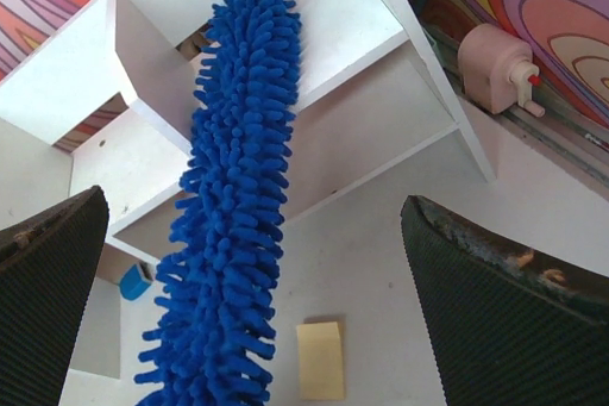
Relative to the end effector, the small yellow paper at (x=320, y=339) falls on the right.
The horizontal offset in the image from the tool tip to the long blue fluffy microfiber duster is 1.0 in to the left.
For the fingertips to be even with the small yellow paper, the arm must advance 3.4 in.
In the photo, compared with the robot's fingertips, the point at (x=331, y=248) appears lower.
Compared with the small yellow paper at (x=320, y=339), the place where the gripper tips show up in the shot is higher.
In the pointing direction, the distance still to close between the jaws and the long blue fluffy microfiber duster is 1.8 in.
